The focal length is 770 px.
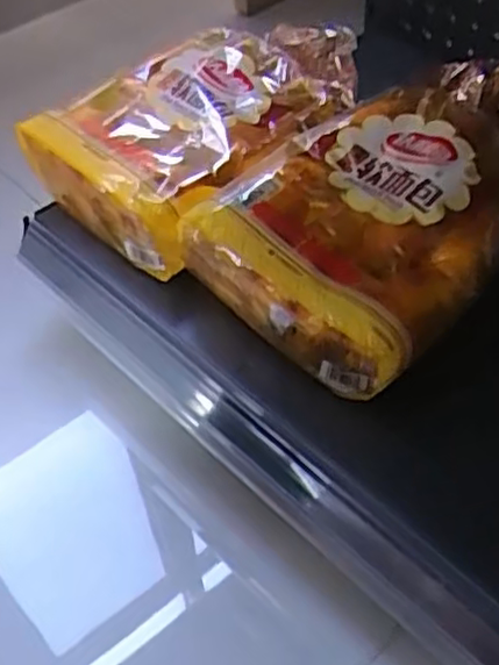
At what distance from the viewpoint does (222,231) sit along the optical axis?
51.1cm

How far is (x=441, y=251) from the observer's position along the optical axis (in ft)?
1.669

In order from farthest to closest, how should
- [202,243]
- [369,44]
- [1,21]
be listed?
[1,21] > [369,44] > [202,243]

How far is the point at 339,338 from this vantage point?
1.543ft

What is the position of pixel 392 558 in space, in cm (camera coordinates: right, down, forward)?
(8.4, 13.3, 44.9)

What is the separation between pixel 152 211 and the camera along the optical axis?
54.5cm

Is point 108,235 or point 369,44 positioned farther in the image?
point 369,44

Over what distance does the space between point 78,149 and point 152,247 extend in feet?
0.345

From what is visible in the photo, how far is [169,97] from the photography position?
0.621 m

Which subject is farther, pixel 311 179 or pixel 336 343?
pixel 311 179

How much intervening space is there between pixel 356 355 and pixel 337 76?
301 millimetres

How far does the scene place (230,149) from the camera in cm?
59.4

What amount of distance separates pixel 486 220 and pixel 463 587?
238mm

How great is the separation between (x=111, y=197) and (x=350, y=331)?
21.4 cm

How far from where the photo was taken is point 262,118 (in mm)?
613

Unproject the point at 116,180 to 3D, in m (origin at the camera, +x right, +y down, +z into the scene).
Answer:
(-0.096, -0.109, 0.562)

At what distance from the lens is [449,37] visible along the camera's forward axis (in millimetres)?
763

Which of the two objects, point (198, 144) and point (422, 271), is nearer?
point (422, 271)

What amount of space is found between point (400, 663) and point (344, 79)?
0.455 meters

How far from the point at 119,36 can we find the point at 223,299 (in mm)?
713

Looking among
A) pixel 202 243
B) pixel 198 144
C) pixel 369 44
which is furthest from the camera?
pixel 369 44

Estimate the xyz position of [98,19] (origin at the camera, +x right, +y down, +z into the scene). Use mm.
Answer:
(-206, -426, 1069)

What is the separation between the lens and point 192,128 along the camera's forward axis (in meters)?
0.598
